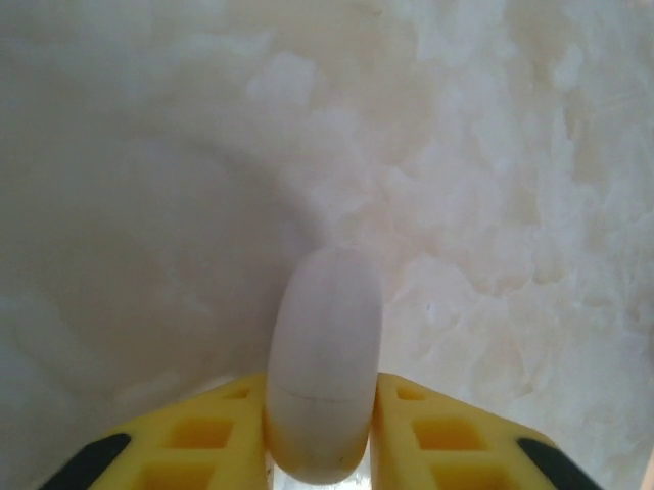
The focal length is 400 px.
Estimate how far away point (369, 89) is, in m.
0.122
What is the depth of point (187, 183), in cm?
9.8
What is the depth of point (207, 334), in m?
0.101
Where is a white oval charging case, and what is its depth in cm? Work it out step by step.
Position in the image: (324, 358)
Opposite edges: (268, 359), (377, 371)
Size in pixels = √((377 − 268)² + (371 − 359)²) = 110 px
Actual size ≈ 2.0 cm
Distance from the camera = focal length × actual size / size in pixels = 400 × 2.0 / 110 = 7.3 cm
